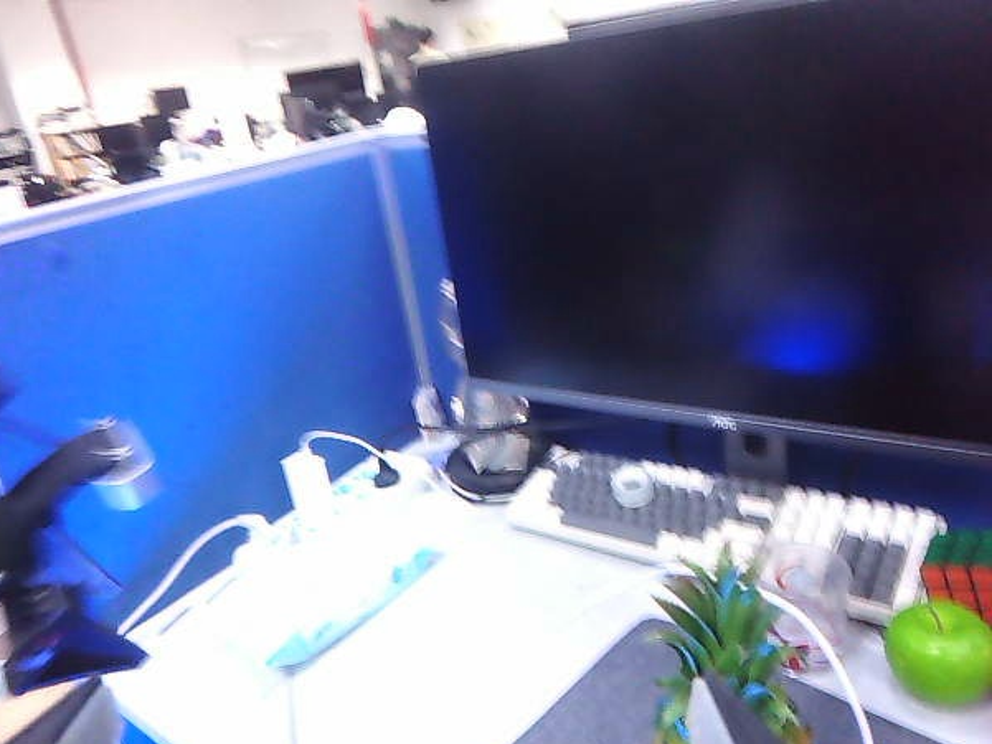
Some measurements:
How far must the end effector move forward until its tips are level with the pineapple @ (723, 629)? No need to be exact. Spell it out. Two hundred fifty millimetres.
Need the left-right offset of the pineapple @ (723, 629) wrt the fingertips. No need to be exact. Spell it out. Right: one hundred fifty-three millimetres.
